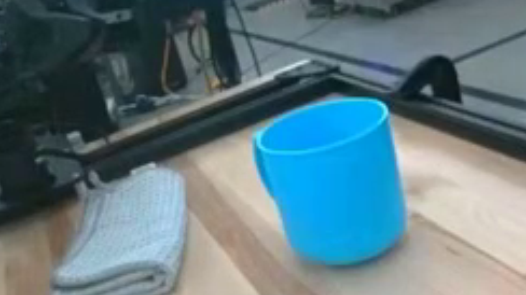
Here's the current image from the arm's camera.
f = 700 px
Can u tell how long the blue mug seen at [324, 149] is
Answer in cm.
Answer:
It's about 11.7 cm long.
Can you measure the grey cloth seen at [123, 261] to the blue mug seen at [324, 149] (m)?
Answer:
0.173 m
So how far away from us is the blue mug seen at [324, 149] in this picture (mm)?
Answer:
The depth is 419 mm.
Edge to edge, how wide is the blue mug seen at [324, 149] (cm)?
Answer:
That'd be about 8.2 cm.
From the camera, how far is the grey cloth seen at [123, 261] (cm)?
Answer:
The depth is 50.9 cm.
